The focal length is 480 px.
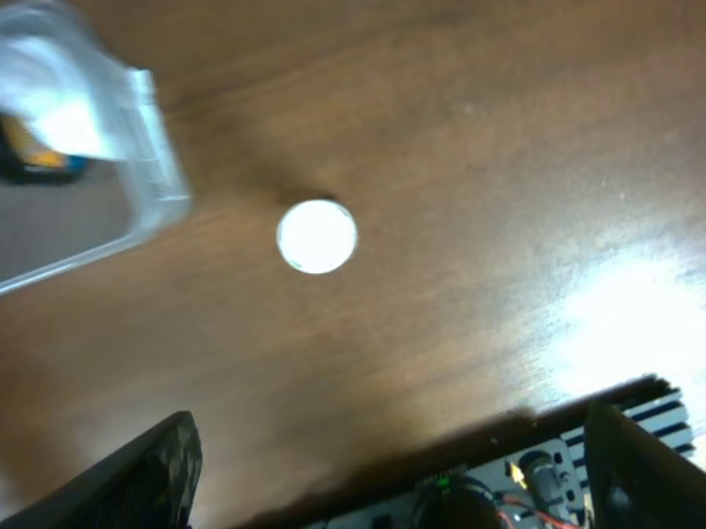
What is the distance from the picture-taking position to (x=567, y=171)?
1.156 ft

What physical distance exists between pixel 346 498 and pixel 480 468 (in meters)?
0.117

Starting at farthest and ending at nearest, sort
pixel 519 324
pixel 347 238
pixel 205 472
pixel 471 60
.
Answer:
1. pixel 205 472
2. pixel 519 324
3. pixel 471 60
4. pixel 347 238

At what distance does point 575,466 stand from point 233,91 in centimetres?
38.5

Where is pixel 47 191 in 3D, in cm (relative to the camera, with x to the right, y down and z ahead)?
(-22.5, -5.4, 35.9)

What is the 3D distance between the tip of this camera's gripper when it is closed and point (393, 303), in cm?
27.8

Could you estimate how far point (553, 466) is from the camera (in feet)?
1.193

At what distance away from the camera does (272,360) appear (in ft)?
1.248

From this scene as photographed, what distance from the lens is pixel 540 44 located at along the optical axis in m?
0.337

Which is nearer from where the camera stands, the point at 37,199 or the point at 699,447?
the point at 37,199

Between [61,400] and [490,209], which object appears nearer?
[490,209]

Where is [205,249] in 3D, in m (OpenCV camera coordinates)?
(-0.111, -0.012, 0.365)

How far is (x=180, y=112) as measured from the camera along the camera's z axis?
1.143 feet

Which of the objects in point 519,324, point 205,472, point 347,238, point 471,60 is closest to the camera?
point 347,238

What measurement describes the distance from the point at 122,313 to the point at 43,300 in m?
0.061

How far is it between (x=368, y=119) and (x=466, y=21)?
99 mm

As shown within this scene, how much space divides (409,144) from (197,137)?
0.155m

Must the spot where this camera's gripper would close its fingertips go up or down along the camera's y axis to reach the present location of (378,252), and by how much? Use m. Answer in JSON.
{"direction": "up", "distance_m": 0.044}

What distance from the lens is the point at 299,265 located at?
229mm

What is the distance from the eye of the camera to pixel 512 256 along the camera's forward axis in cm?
36.4

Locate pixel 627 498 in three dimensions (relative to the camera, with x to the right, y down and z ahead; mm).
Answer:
(45, 38, 76)

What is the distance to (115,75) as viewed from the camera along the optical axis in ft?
0.975

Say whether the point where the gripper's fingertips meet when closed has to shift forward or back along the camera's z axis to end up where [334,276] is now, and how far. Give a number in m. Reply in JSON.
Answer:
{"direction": "forward", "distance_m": 0.273}

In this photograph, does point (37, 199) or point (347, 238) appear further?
point (37, 199)

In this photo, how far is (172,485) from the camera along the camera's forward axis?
0.279ft

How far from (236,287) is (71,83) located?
0.567 ft

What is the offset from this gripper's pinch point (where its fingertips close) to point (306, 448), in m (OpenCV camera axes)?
(-0.041, 0.117, 0.298)
